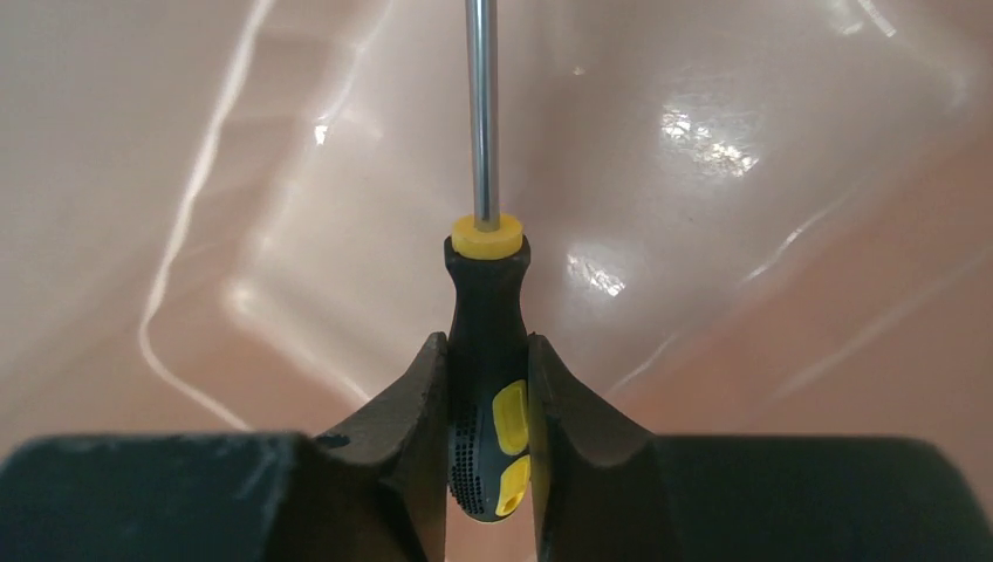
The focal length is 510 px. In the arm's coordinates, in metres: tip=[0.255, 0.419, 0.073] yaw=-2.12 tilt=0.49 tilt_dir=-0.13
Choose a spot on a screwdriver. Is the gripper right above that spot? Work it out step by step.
Screwdriver: at (484, 293)
Going straight down, the gripper lands at: (492, 345)
Offset right in the picture ≈ 0.001 m
Offset up in the picture ≈ 0.025 m
Picture right, in the arm's axes = (cos(yaw), sin(yaw)) = (cos(-2.12), sin(-2.12)) = (-0.522, -0.853)
Picture up, in the arm's axes = (-sin(yaw), cos(yaw)) = (0.853, -0.522)
Move = offset right × picture right + offset up × picture up = 0.001 × (-0.522, -0.853) + 0.025 × (0.853, -0.522) = (0.021, -0.014) m
Target = tip + move = (0.255, 0.419) + (0.021, -0.014) = (0.276, 0.405) m
Distance to move = √(0.021² + (-0.014)²) = 0.025 m
Lined up (within 0.02 m)? 0.025 ≥ 0.02, so no
